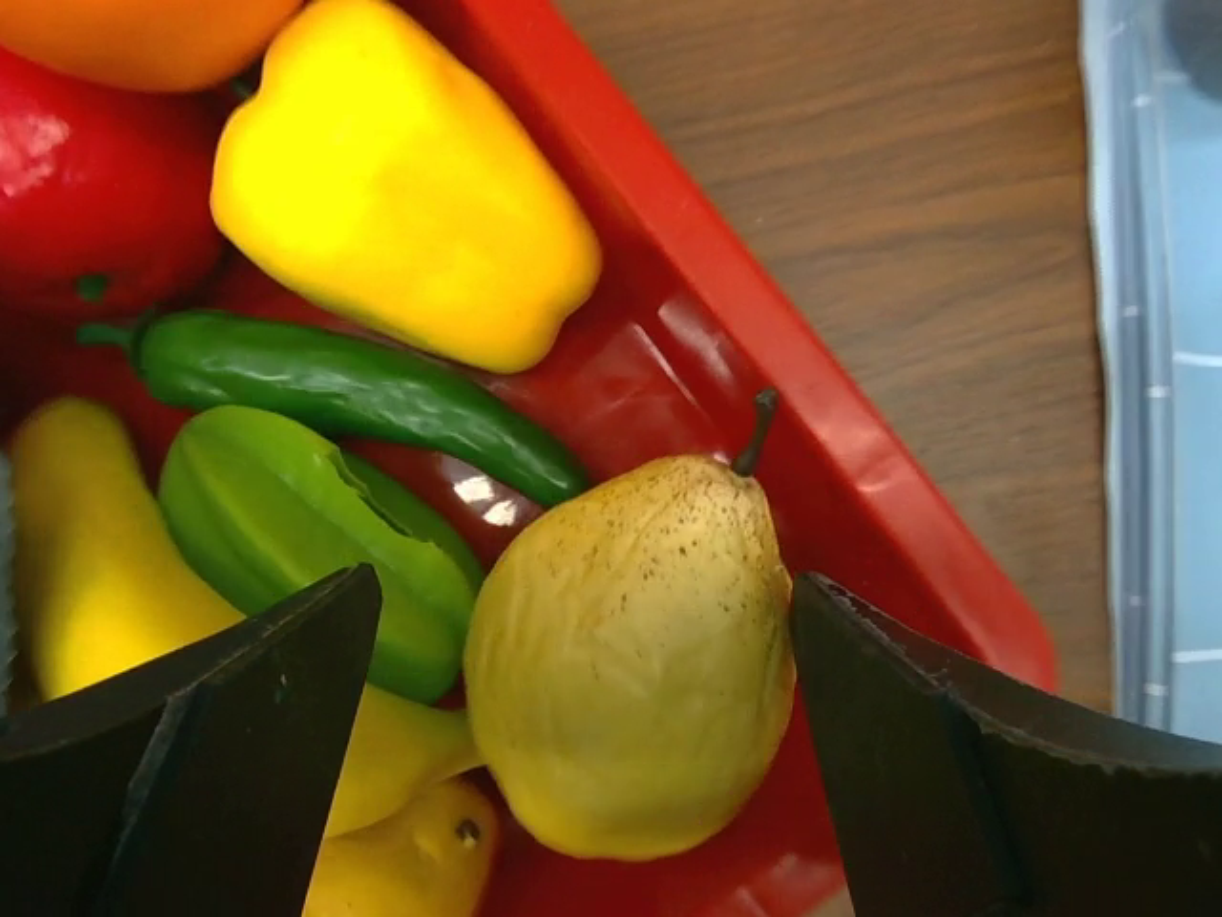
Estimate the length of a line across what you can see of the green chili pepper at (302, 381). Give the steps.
Actual size ~ 13.3 cm
Opposite edges: (90, 324), (573, 455)
Apparent size = sqrt((573 - 90)**2 + (455 - 324)**2) = 500 px
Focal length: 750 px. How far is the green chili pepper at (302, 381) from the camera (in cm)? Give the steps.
Distance = focal length * actual size / apparent size = 750 * 13.3 / 500 = 19.9 cm
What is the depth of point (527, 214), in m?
0.160
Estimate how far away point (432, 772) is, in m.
0.174
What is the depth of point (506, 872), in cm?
20.2
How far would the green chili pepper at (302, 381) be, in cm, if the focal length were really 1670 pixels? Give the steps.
Distance = focal length * actual size / apparent size = 1670 * 13.3 / 500 = 44.4 cm
